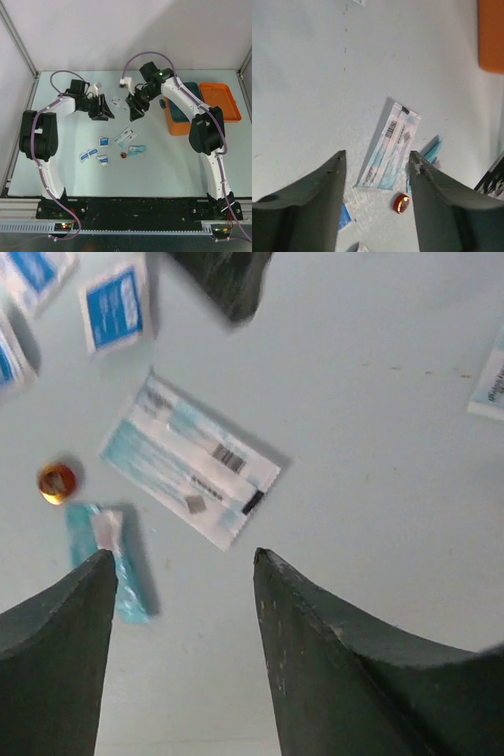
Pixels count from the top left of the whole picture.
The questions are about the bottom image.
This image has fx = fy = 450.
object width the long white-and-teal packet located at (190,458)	0.058 m.
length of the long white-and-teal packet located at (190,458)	0.100 m.
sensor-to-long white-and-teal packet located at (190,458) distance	0.269 m.
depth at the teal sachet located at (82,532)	0.298 m.
